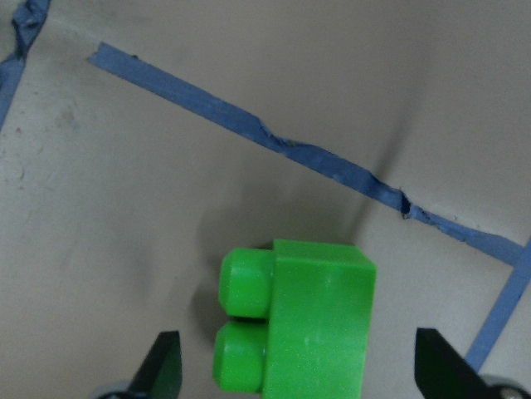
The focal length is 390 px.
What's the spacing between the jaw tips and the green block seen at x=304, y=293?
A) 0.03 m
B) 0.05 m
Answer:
A)
